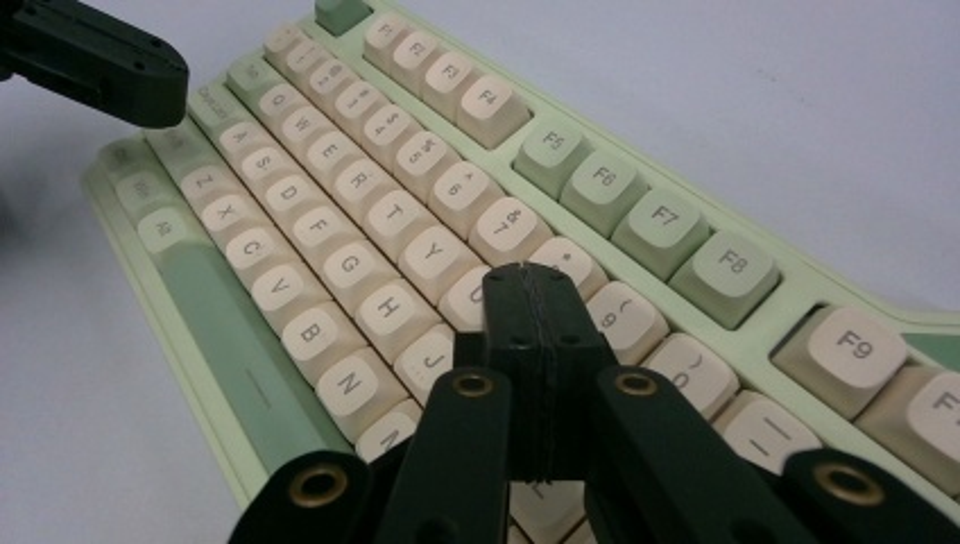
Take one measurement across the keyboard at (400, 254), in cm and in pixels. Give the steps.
True span ≈ 21.2 cm
Endpoints: (114, 246), (820, 266)
Span in the image = sqrt((820 - 114)^2 + (266 - 246)^2) = 706 px
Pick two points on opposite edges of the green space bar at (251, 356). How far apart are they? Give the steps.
True span ≈ 1.9 cm
Endpoints: (215, 380), (277, 339)
Span in the image = sqrt((277 - 215)^2 + (380 - 339)^2) = 74 px
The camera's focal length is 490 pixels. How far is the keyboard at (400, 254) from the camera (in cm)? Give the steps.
Depth = focal length * true span / span in the image = 490 * 21.2 / 706 = 14.7 cm
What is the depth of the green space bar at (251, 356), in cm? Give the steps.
Depth = focal length * true span / span in the image = 490 * 1.9 / 74 = 12.6 cm
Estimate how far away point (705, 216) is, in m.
0.119
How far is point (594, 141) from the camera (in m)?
0.141
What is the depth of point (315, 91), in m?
0.176
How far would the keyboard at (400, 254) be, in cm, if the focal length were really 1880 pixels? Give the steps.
Depth = focal length * true span / span in the image = 1880 * 21.2 / 706 = 56.5 cm
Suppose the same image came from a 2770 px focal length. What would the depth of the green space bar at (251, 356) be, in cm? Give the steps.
Depth = focal length * true span / span in the image = 2770 * 1.9 / 74 = 71.1 cm
